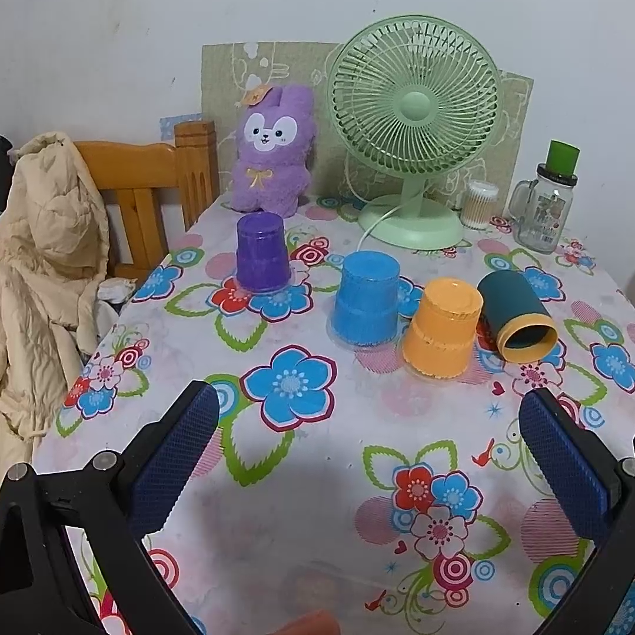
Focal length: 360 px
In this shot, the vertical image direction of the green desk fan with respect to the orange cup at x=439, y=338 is up.
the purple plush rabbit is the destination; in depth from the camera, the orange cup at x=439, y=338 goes farther
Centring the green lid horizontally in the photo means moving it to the left.
